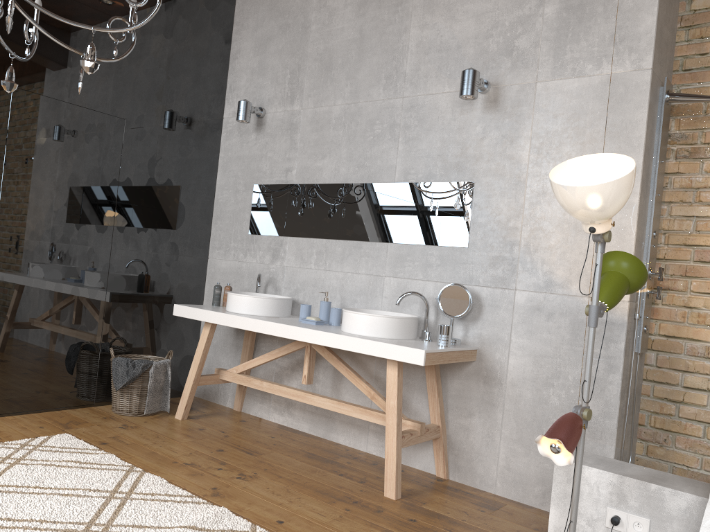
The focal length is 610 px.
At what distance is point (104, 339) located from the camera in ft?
14.0

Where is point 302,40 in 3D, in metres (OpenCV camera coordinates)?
(-0.38, -1.63, 4.44)

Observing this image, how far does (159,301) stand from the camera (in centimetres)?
459

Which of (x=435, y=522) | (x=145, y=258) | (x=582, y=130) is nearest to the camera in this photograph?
(x=435, y=522)

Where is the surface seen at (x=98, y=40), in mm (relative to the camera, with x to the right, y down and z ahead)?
(-1698, -1495, 4074)

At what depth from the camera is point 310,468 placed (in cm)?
340

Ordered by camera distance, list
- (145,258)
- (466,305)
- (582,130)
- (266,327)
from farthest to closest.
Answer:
(145,258)
(266,327)
(466,305)
(582,130)

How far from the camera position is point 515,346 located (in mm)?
3287

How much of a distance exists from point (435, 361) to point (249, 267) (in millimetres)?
1997

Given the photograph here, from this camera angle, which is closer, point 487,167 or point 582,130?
point 582,130

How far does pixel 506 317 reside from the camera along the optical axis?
131 inches

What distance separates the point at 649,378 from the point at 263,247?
291 centimetres

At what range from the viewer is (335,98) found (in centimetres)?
421

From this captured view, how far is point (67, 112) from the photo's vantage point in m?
3.95

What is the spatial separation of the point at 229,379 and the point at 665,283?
290 cm

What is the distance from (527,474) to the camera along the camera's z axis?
3.19 m

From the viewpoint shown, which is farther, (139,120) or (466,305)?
(139,120)

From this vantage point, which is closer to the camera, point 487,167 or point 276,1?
point 487,167

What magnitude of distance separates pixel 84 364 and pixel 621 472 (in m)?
3.41

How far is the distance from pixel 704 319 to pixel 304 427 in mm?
2679

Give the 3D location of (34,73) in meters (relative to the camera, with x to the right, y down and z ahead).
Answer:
(-1.97, -1.18, 3.77)

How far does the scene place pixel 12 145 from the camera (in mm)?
3699

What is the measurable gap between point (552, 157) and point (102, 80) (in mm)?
2943
